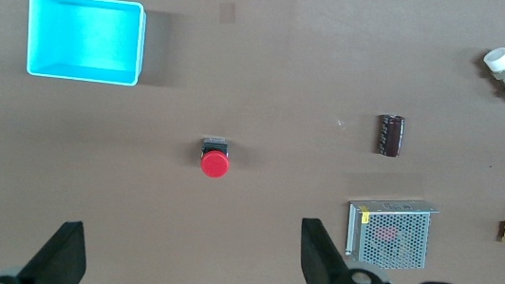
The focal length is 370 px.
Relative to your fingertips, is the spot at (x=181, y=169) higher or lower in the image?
higher
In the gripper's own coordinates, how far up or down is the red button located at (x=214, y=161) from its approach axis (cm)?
down by 6.6
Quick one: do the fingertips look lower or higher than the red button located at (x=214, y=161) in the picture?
lower
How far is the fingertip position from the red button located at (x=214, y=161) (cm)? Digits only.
34.2
